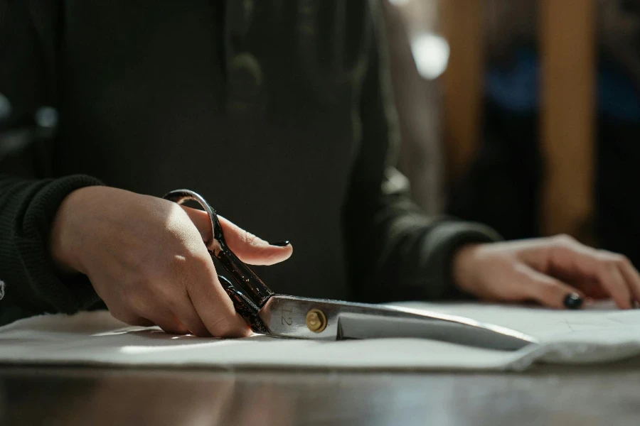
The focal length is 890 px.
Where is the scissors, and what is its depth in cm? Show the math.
Pixel: (338, 312)
Edges: (164, 195), (534, 343)
Apparent size = √((534 - 164)² + (343 - 195)²) = 399 px
True size ≈ 26.7 cm
Depth = focal length × true size / apparent size = 890 × 26.7 / 399 = 59.6 cm
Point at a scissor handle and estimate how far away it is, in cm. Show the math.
Pixel: (231, 265)
Edges: (185, 189), (265, 331)
Apparent size = √((265 - 185)² + (331 - 189)²) = 163 px
True size ≈ 11.5 cm
Depth = focal length × true size / apparent size = 890 × 11.5 / 163 = 62.8 cm
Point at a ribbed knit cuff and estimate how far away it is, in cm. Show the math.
Pixel: (40, 253)
Edges: (45, 182), (58, 311)
Apparent size = √((58 - 45)² + (311 - 182)²) = 130 px
True size ≈ 9.1 cm
Depth = focal length × true size / apparent size = 890 × 9.1 / 130 = 62.3 cm
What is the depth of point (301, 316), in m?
0.600
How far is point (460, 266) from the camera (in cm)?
92.0
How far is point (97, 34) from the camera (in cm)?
84.2
